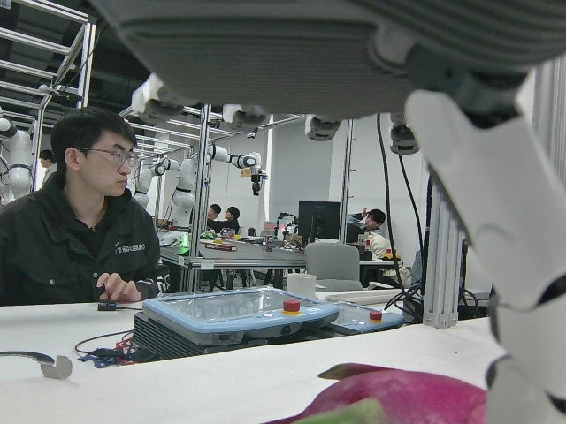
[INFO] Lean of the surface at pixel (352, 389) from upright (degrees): 52 deg
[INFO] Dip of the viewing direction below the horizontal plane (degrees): 1 deg
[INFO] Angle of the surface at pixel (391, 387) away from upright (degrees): 83 deg
